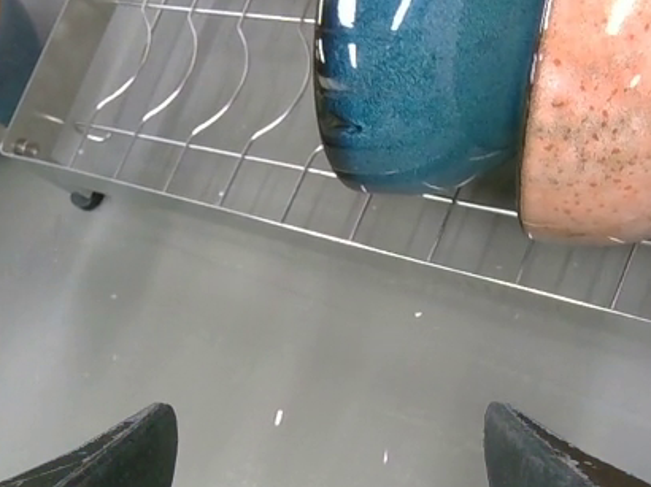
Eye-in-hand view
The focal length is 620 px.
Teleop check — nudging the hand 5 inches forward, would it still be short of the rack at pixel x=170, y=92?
Yes

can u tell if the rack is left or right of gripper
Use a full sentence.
The rack is positioned to the gripper's left.

